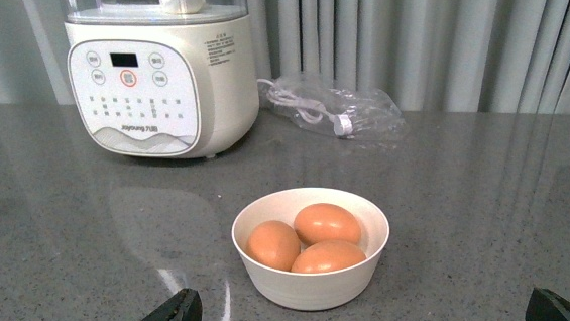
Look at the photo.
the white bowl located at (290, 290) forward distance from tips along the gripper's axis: 13.1 cm
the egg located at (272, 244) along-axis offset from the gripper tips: 16.4 cm
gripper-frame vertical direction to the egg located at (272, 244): Down
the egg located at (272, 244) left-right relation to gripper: Left
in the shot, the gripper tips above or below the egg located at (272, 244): Below
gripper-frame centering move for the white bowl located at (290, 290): 3.1 cm left, 11.2 cm down
